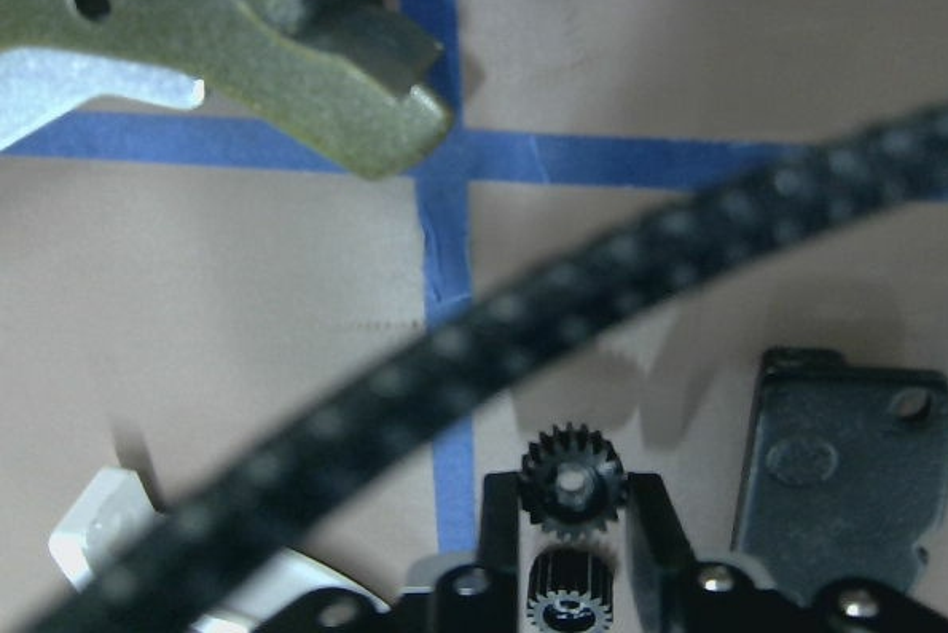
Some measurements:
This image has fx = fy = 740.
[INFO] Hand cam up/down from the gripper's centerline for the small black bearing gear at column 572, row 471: up
